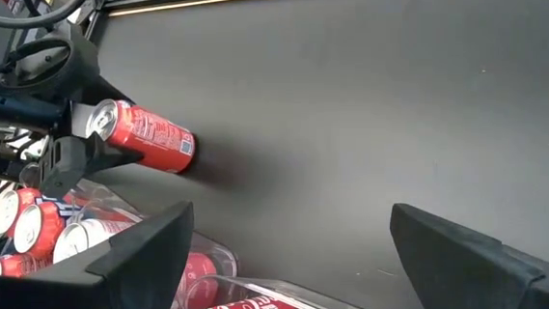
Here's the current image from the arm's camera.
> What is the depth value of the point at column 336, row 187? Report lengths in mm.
321 millimeters
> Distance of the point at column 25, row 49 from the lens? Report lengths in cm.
26.7 centimeters
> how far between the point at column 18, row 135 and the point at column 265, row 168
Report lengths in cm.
58.3 centimeters
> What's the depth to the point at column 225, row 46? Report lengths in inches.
17.9 inches
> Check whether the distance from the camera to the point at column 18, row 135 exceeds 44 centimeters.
yes
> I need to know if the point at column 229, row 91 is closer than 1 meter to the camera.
yes
